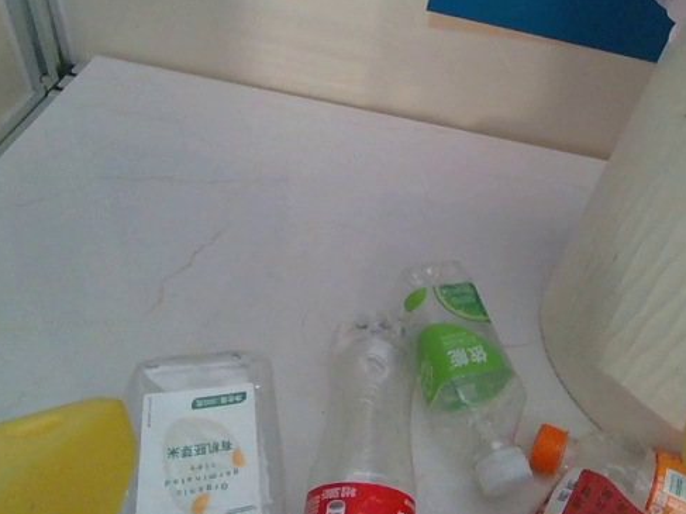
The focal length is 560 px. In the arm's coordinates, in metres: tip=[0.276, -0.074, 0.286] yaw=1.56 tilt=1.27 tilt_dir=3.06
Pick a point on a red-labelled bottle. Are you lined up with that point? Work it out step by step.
Red-labelled bottle: at (364, 459)
Spot straight below the gripper: below the image
Gap right in the image ≈ 0.025 m
Gap up in the image ≈ 0.088 m
Image right, in the arm's axes = (cos(yaw), sin(yaw)) = (cos(1.56), sin(1.56)) = (0.011, 1.000)
Image up, in the arm's axes = (-sin(yaw), cos(yaw)) = (-1.000, 0.011)
Move = gap right × image right + gap up × image up = 0.025 × (0.011, 1.000) + 0.088 × (-1.000, 0.011) = (-0.088, 0.026) m
New position = tip + move = (0.276, -0.074) + (-0.088, 0.026) = (0.188, -0.048) m
Length of the move = √((-0.088)² + 0.026²) = 0.092 m
Lined up (within 0.02 m)? 0.092 ≥ 0.02, so no
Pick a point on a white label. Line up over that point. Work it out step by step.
White label: at (202, 459)
Spot straight below the gripper: below the image
Gap right in the image ≈ -0.061 m
Gap up in the image ≈ 0.080 m
Image right, in the arm's axes = (cos(yaw), sin(yaw)) = (cos(1.56), sin(1.56)) = (0.011, 1.000)
Image up, in the arm's axes = (-sin(yaw), cos(yaw)) = (-1.000, 0.011)
Move = gap right × image right + gap up × image up = -0.061 × (0.011, 1.000) + 0.080 × (-1.000, 0.011) = (-0.081, -0.060) m
New position = tip + move = (0.276, -0.074) + (-0.081, -0.060) = (0.195, -0.134) m
Length of the move = √((-0.081)² + (-0.060)²) = 0.101 m
Lined up before moving (within 0.02 m)? 0.101 ≥ 0.02, so no
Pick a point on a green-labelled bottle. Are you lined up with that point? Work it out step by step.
Green-labelled bottle: at (462, 368)
Spot straight below the gripper: below the image
Gap right in the image ≈ 0.086 m
Gap up in the image ≈ 0.151 m
Image right, in the arm's axes = (cos(yaw), sin(yaw)) = (cos(1.56), sin(1.56)) = (0.011, 1.000)
Image up, in the arm's axes = (-sin(yaw), cos(yaw)) = (-1.000, 0.011)
Move = gap right × image right + gap up × image up = 0.086 × (0.011, 1.000) + 0.151 × (-1.000, 0.011) = (-0.150, 0.088) m
New position = tip + move = (0.276, -0.074) + (-0.150, 0.088) = (0.126, 0.014) m
Length of the move = √((-0.150)² + 0.088²) = 0.174 m
Lined up (within 0.02 m)? 0.174 ≥ 0.02, so no
